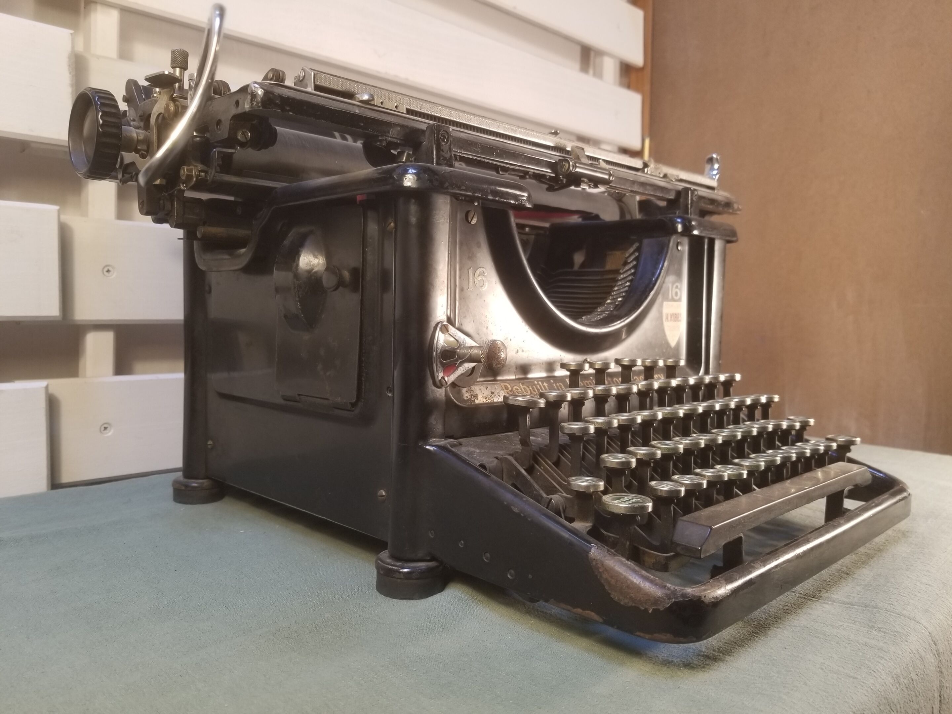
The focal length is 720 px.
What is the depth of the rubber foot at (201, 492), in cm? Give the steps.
Endpoints: (172, 489), (225, 493)
Real span ≈ 3.9 cm
Span in the image = sqrt((225 - 172)^2 + (493 - 489)^2) = 53 px
Distance from the camera = focal length * real span / span in the image = 720 * 3.9 / 53 = 53.0 cm
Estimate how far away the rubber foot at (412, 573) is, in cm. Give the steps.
Endpoints: (375, 565), (448, 581)
Real span ≈ 3.7 cm
Span in the image = sqrt((448 - 375)^2 + (581 - 565)^2) = 75 px
Distance from the camera = focal length * real span / span in the image = 720 * 3.7 / 75 = 35.5 cm
